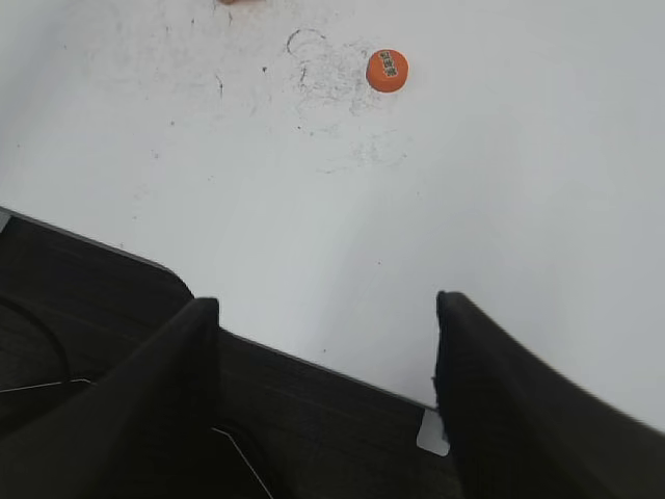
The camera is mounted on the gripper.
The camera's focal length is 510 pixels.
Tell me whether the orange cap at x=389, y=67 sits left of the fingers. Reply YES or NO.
NO
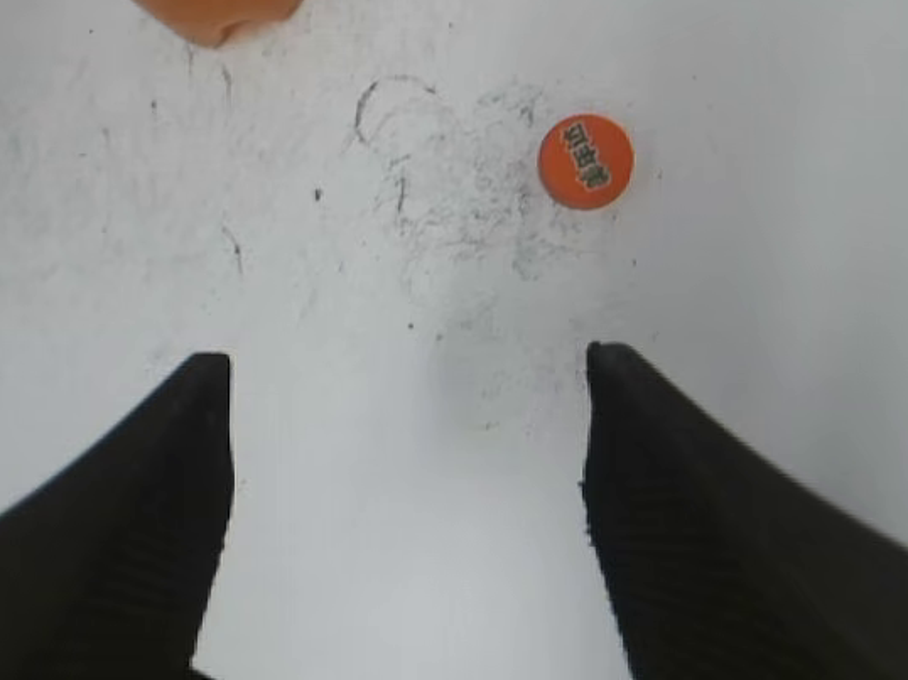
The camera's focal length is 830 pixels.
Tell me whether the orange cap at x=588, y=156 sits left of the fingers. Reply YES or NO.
NO
